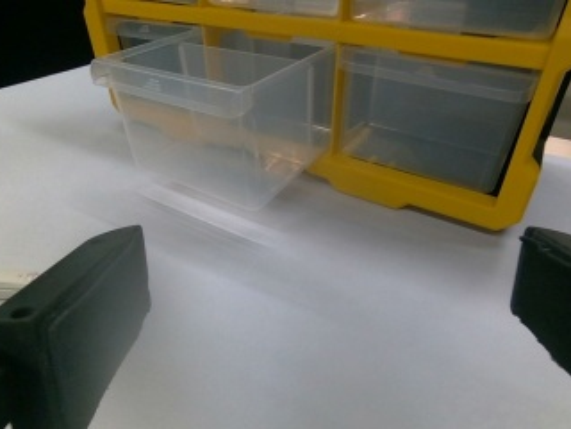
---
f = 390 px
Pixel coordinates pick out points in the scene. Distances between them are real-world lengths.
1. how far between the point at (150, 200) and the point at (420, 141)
about 19.9 centimeters
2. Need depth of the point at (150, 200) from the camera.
about 29.4 centimeters
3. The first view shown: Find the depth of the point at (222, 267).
about 23.5 centimeters
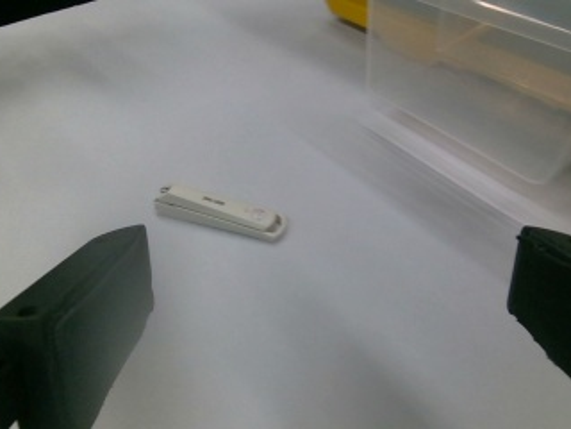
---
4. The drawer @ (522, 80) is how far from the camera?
about 15.7 centimeters
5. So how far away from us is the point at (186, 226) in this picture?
about 20.6 centimeters
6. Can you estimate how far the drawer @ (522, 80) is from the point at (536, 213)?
about 7.1 centimeters
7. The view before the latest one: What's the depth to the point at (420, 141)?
about 26.0 centimeters
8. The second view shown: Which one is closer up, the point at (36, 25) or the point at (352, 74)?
the point at (352, 74)
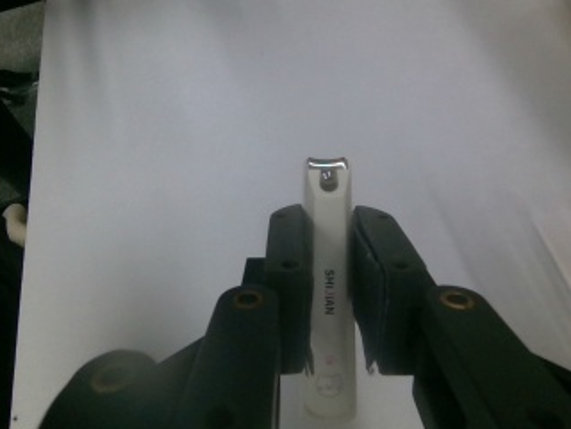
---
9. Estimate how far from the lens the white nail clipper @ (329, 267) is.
about 9.2 centimeters
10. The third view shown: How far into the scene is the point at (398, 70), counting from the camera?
about 22.2 centimeters
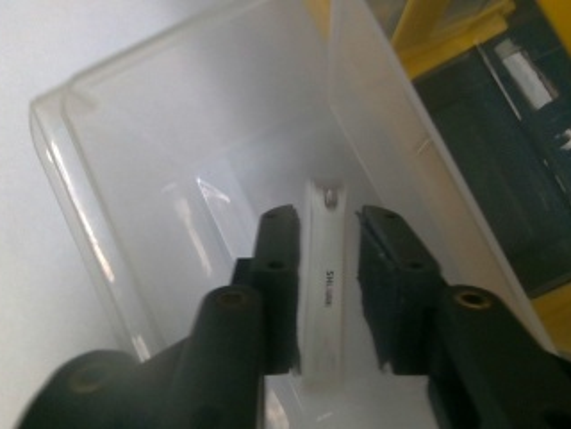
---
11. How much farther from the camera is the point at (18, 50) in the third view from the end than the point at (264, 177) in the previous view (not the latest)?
16.0 centimeters
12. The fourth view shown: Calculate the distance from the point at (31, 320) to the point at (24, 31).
about 14.2 centimeters
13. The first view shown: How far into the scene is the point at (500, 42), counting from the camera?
about 20.2 centimeters
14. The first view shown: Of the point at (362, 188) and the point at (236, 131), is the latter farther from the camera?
no
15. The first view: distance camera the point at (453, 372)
about 17.7 centimeters
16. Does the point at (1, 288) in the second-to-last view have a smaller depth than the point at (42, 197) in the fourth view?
no
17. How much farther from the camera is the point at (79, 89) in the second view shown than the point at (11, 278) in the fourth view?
12.2 centimeters
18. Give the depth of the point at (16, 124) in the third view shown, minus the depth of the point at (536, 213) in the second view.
22.0 centimeters
